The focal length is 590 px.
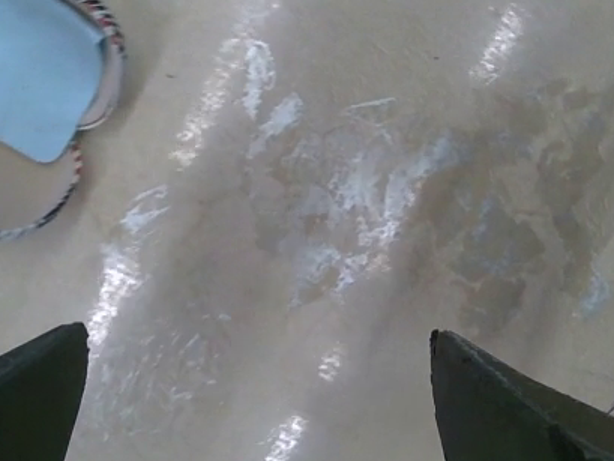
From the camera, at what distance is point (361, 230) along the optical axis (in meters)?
0.26

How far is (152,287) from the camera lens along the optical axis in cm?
25.5

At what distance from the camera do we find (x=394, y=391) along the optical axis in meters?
0.27

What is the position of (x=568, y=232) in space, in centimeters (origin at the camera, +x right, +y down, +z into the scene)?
(12.2, 0.1, 27.6)

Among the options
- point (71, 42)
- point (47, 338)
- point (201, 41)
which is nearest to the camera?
point (47, 338)

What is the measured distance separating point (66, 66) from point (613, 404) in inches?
11.52

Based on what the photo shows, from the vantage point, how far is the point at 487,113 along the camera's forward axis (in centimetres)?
26.6

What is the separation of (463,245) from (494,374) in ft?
0.55

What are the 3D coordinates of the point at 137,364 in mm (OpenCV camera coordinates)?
(-76, 60, 258)

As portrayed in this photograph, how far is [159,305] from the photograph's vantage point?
256 millimetres

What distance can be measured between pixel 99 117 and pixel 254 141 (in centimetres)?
6.5

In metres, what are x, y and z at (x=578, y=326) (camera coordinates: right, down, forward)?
(0.130, 0.046, 0.282)

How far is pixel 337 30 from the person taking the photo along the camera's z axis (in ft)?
0.83

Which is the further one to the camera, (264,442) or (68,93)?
(264,442)

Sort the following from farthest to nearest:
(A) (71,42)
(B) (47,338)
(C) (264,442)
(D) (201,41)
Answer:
(C) (264,442)
(D) (201,41)
(A) (71,42)
(B) (47,338)

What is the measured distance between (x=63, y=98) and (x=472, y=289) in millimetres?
195

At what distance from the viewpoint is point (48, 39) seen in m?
0.22

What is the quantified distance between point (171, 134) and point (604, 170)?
0.20m

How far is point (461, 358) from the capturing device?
0.399 feet

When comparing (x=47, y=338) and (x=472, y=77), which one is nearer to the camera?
(x=47, y=338)

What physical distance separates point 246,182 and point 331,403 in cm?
10.9

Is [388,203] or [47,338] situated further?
[388,203]

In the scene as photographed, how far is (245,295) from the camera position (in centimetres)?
26.0
